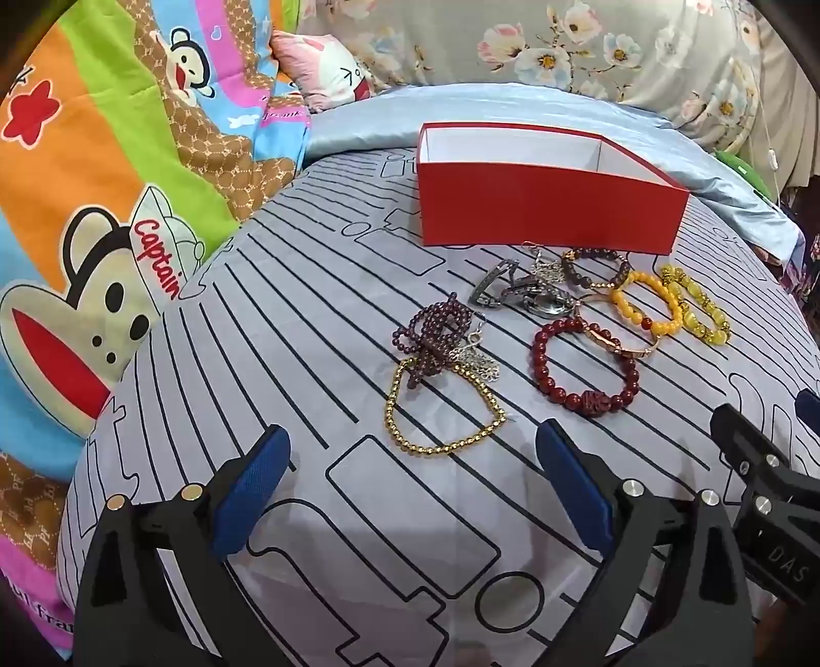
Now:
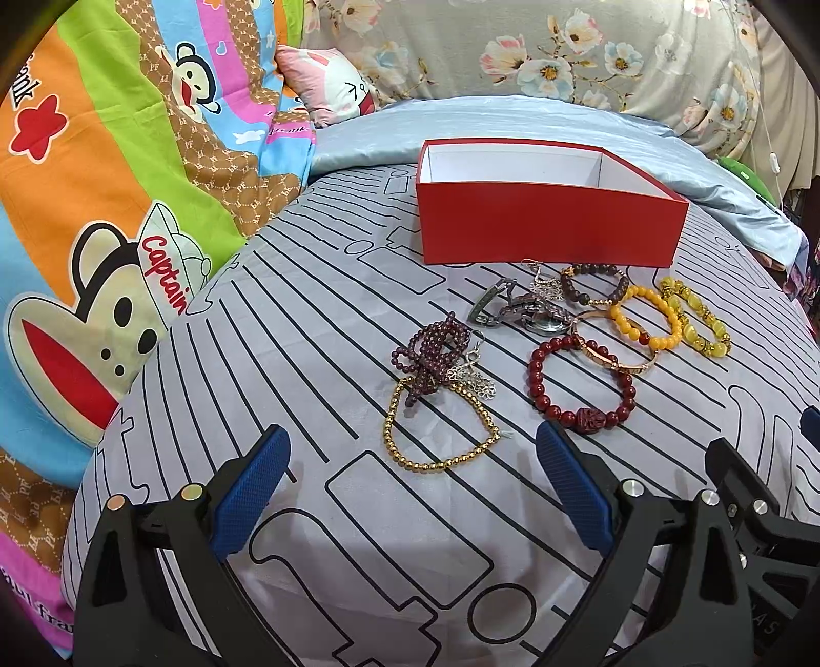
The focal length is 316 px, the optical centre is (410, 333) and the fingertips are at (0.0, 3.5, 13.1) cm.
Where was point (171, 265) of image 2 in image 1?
[164, 249]
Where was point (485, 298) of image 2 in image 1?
[486, 280]
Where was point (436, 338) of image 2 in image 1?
[438, 319]
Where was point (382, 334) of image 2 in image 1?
[382, 316]
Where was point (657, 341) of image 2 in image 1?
[659, 326]
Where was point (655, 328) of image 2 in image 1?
[656, 313]
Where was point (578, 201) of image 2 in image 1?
[579, 185]
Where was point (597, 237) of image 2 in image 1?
[598, 222]
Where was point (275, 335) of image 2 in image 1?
[271, 317]
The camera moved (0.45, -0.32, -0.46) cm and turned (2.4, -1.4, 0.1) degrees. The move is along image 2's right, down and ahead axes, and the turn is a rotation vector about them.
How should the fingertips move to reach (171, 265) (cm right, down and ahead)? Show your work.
Match in image 1: (164, 249)
Lens distortion: too large to triangulate
Depth: about 23.3 cm
Right of the camera: about -22.8 cm
Down from the camera: about -6.5 cm
From the fingertips = (right, down, depth) - fingertips = (-22.8, -6.5, 23.3) - (0.0, 3.5, 13.1) = (-22.8, -10.0, 10.2) cm
Between the fingers? no
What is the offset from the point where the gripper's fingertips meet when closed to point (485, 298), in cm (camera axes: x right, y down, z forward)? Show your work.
Match in image 1: (486, 280)
Lens distortion: small
With the camera's turn undone = (486, 280) rotated by (-2.4, 1.4, -0.1) degrees = (494, 293)
Disparity in x = 494 - 485 = 9 px, too small to triangulate
Depth: about 18.4 cm
Right of the camera = (x - centre x) * depth / focal length = (485 - 410) * 18.4 / 316 = 4.4 cm
Down from the camera = (y - centre y) * depth / focal length = (298 - 333) * 18.4 / 316 = -2.0 cm
From the fingertips = (right, down, depth) - fingertips = (4.4, -2.0, 18.4) - (0.0, 3.5, 13.1) = (4.4, -5.5, 5.3) cm
Between the fingers? no
